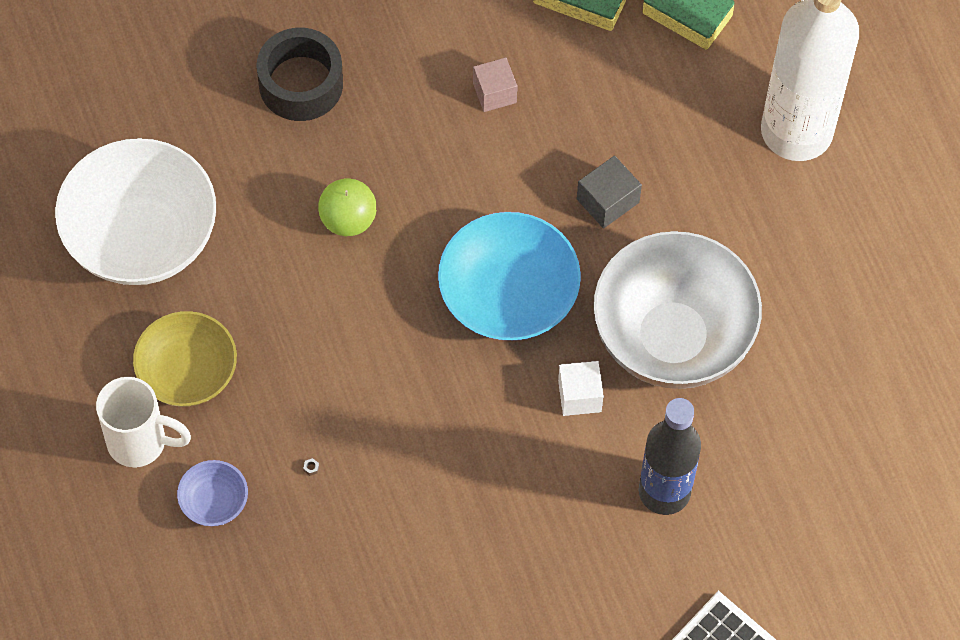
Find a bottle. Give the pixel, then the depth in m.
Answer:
(809,78), 3.257 m

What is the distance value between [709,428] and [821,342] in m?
0.173

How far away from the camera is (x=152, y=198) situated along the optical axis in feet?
11.148

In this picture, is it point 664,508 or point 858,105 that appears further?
point 858,105

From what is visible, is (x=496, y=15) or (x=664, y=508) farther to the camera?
(x=496, y=15)

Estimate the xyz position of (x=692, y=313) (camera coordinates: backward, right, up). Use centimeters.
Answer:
(-334.5, 24.8, 0.8)

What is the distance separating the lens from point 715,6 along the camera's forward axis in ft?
11.438

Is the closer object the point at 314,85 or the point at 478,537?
the point at 478,537

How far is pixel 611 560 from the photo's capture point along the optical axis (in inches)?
126.76

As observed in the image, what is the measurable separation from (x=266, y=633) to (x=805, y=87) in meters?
0.871

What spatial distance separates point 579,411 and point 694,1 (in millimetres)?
553

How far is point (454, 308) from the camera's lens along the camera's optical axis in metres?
3.316

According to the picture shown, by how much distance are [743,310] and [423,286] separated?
0.375 m

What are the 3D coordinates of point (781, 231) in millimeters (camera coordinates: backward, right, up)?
(-3396, 358, 105)

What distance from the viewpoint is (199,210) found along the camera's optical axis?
3.369 meters

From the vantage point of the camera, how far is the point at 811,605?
3.200 meters

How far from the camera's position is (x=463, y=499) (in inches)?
127.89

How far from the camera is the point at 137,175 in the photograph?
11.133ft
